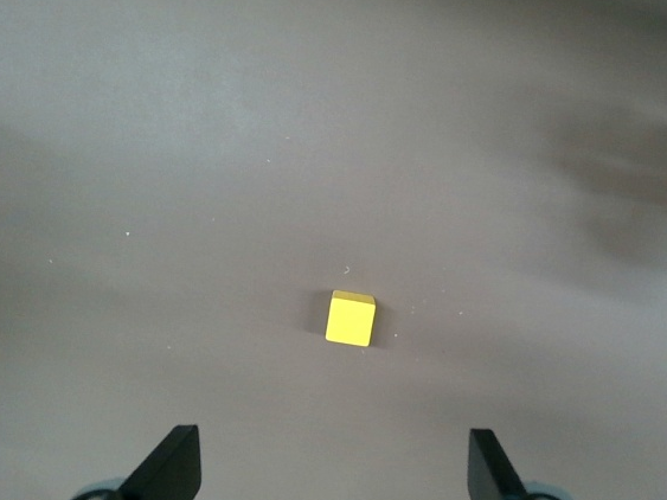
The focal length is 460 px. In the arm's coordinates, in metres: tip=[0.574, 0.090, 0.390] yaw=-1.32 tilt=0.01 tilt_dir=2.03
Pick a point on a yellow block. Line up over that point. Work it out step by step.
Yellow block: at (351, 309)
Where the gripper would land: (361, 283)
Gap right in the image: about -0.011 m
Gap up in the image: about -0.021 m
Image right, in the arm's axes = (cos(yaw), sin(yaw)) = (cos(-1.32), sin(-1.32)) = (0.248, -0.969)
Image up, in the arm's axes = (-sin(yaw), cos(yaw)) = (0.969, 0.248)
Move = gap right * image right + gap up * image up = -0.011 * (0.248, -0.969) + (-0.021) * (0.969, 0.248) = (-0.023, 0.005) m
Goal = tip + move = (0.574, 0.090) + (-0.023, 0.005) = (0.551, 0.095) m
Distance to move = sqrt((-0.023)^2 + 0.005^2) = 0.024 m
Lined up before moving (within 0.02 m)? 0.024 >= 0.02, so no
